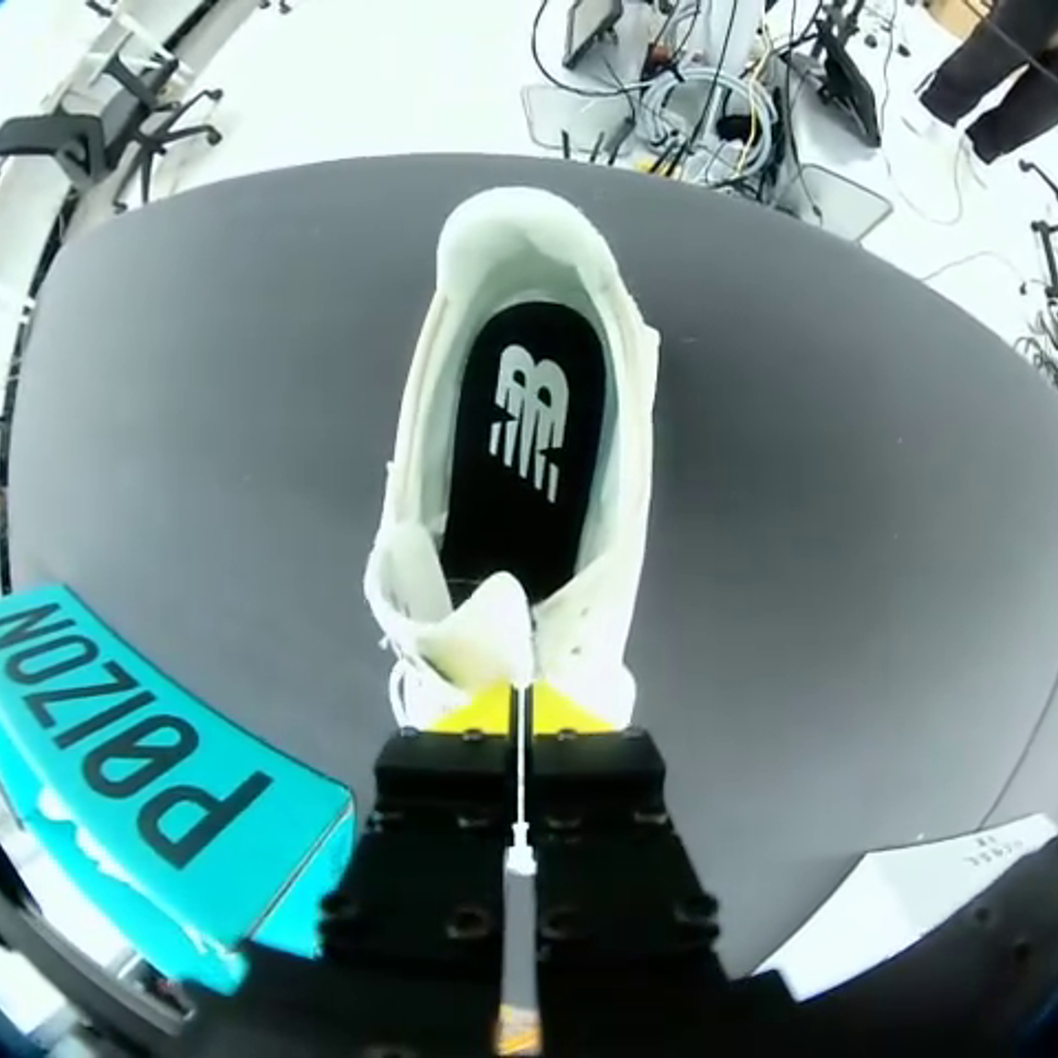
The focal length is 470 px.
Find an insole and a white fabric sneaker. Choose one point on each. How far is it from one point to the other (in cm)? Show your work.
Insole: pixel (530, 424), depth ≈ 17.3 cm
White fabric sneaker: pixel (514, 523), depth ≈ 18.0 cm
Difference in the image plane ≈ 3.8 cm
Depth difference = 18.0 - 17.3 = 0.7 cm
Total distance = √(difference in the image plane² + depth difference²) = √(3.8² + 0.7²) = 3.9 cm
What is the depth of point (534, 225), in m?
0.113
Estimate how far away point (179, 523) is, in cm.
26.6
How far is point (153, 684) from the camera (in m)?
0.267
